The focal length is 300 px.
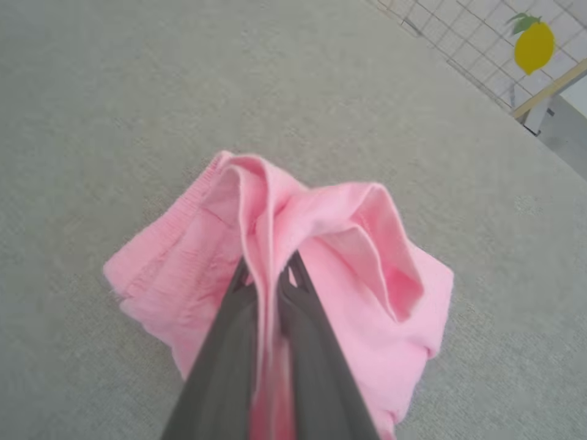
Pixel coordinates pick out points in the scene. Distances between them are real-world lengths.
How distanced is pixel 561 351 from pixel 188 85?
346mm

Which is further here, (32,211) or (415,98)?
(415,98)

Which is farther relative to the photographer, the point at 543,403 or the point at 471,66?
the point at 471,66

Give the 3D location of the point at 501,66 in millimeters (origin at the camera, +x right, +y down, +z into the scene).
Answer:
(463, -343, 709)

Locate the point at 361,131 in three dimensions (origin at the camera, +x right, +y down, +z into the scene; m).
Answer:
(0.055, -0.072, 0.252)

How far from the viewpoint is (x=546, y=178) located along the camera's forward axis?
0.30 m

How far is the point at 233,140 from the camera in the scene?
0.22m

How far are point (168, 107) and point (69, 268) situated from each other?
12.9 cm

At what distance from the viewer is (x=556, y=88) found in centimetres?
67.5

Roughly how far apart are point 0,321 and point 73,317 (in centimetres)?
4.5

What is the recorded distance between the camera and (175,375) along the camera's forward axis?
6.76 inches

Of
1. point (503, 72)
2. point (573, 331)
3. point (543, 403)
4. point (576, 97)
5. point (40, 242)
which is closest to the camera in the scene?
point (40, 242)

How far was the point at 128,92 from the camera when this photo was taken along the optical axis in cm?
20.9

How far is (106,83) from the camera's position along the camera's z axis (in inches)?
8.16

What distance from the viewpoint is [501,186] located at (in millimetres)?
279

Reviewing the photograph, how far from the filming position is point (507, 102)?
0.76m

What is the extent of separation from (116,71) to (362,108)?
197 millimetres

